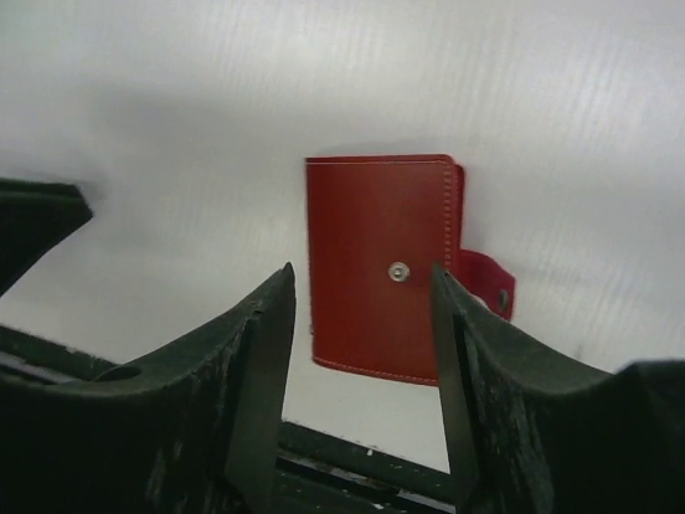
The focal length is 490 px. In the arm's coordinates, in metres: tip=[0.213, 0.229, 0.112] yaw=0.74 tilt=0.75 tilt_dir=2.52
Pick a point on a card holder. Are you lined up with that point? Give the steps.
Card holder: pixel (382, 212)
Where the gripper would land if it went straight down: (399, 238)
Gap right in the image ~ -0.008 m
Gap up in the image ~ 0.012 m
Image right, in the arm's axes = (cos(yaw), sin(yaw)) = (cos(0.74), sin(0.74)) = (0.738, 0.674)
Image up, in the arm's axes = (-sin(yaw), cos(yaw)) = (-0.674, 0.738)
Move = gap right * image right + gap up * image up = -0.008 * (0.738, 0.674) + 0.012 * (-0.674, 0.738) = (-0.014, 0.003) m
Goal = tip + move = (0.213, 0.229) + (-0.014, 0.003) = (0.199, 0.232) m
Length of the move = sqrt((-0.014)**2 + 0.003**2) = 0.014 m
Lined up (within 0.02 m)? 0.014 < 0.02, so yes
